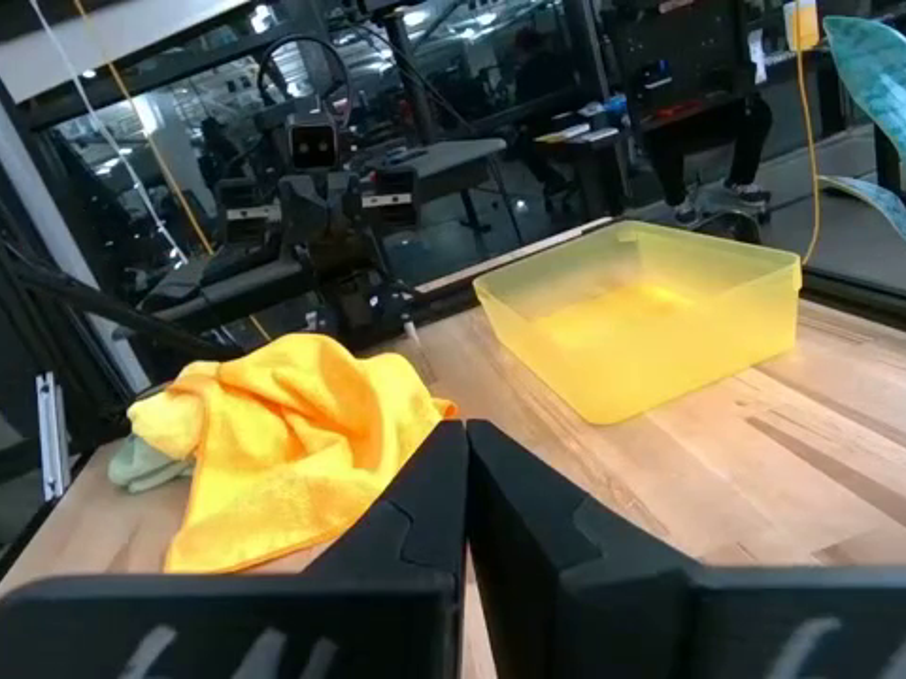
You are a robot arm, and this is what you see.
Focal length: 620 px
### From the camera's viewpoint, does the translucent yellow bin seen at (674, 317) sit closer or farther than the teal plant seen at (897, 91)?
A: farther B: closer
A

### which way do i move the gripper sideways to get away from the translucent yellow bin seen at (674, 317)?
A: left B: right
A

### What horizontal direction in the frame should the teal plant seen at (897, 91) be shifted so that it lines up with the gripper?
A: right B: left
B

### In image coordinates, must the translucent yellow bin seen at (674, 317) move up or down to reach the teal plant seen at (897, 91)?
A: up B: down
A

